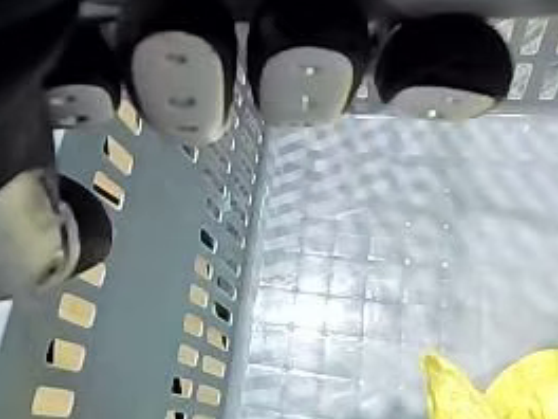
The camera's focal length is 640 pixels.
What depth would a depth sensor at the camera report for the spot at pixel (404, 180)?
Somewhere near 34.7 cm.

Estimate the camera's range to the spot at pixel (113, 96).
Maybe 9.6 cm.

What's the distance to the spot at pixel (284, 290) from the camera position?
About 33.4 cm from the camera.

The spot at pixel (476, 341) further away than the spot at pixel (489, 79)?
Yes.

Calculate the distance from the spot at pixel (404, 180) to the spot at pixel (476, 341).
Best guess: 8.4 cm.

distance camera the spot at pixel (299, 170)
I'd say 35.3 cm.

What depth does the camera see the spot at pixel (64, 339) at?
It's 18.1 cm away.

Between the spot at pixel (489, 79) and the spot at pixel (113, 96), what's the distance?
I get 5.4 cm.

